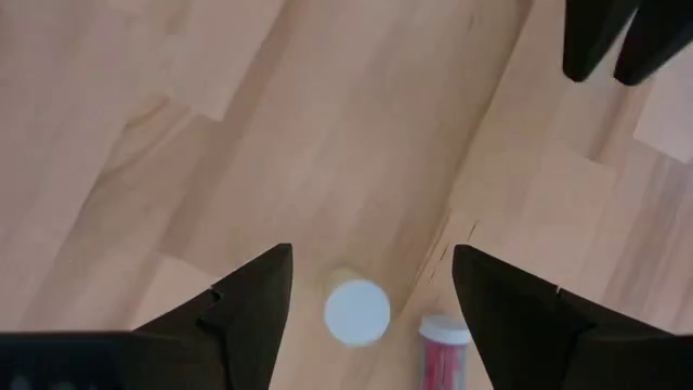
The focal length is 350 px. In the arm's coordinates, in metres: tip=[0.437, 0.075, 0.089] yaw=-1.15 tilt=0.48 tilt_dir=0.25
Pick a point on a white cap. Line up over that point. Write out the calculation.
White cap: pixel (357, 312)
Going straight down, the gripper lands at: (349, 246)
Offset right in the picture ≈ -0.003 m
Offset up in the picture ≈ -0.024 m
Picture right, in the arm's axes = (cos(yaw), sin(yaw)) = (cos(-1.15), sin(-1.15)) = (0.408, -0.913)
Picture up, in the arm's axes = (-sin(yaw), cos(yaw)) = (0.913, 0.408)
Move = offset right · picture right + offset up · picture up = -0.003 · (0.408, -0.913) + (-0.024) · (0.913, 0.408) = (-0.023, -0.007) m
Target = tip + move = (0.437, 0.075) + (-0.023, -0.007) = (0.414, 0.068) m
Length of the move = √((-0.023)² + (-0.007)²) = 0.024 m
Lined up already (within 0.02 m)? 0.024 ≥ 0.02, so no
